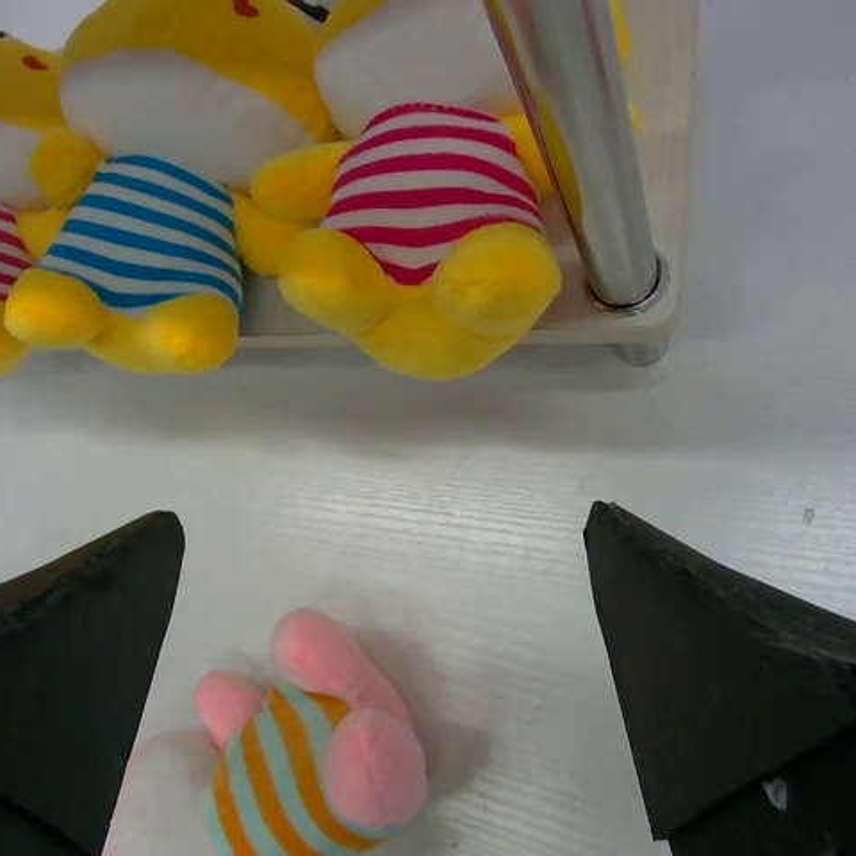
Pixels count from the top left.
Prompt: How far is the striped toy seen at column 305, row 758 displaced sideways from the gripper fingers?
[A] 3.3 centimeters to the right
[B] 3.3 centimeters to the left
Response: B

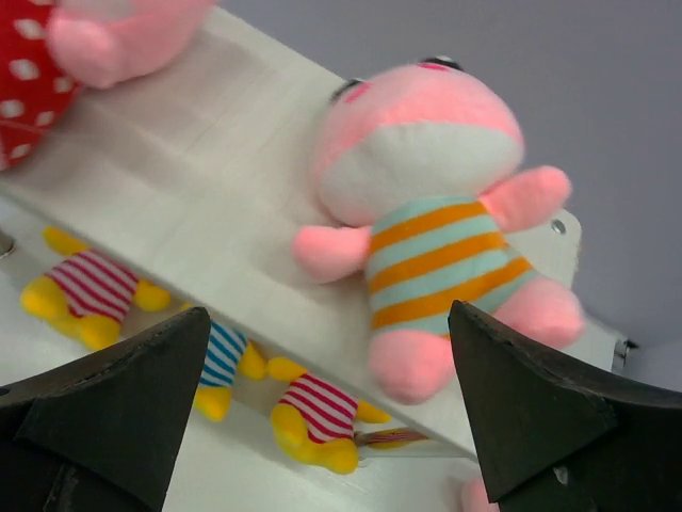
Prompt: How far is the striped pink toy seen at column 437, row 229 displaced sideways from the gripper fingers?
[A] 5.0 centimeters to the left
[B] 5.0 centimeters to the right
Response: B

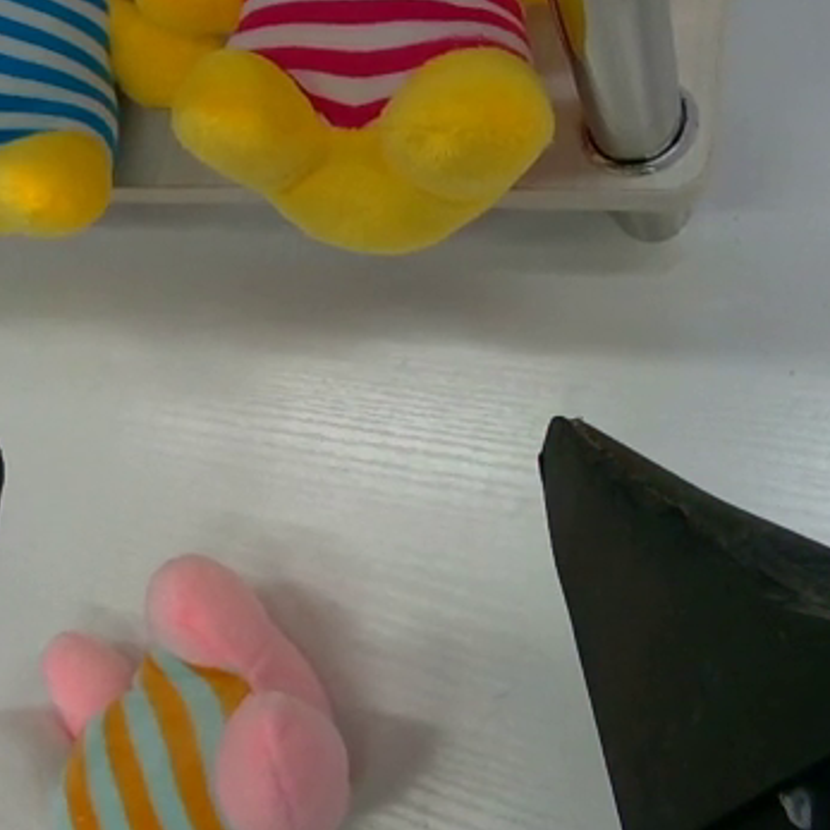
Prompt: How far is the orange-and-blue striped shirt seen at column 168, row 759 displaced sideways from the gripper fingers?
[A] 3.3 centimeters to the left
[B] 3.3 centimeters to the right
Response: A

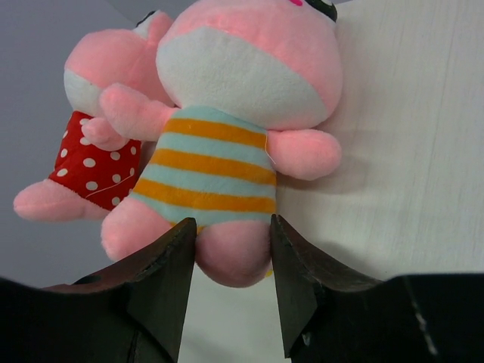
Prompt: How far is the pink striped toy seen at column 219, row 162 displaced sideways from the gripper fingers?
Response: 0.7 centimeters to the left.

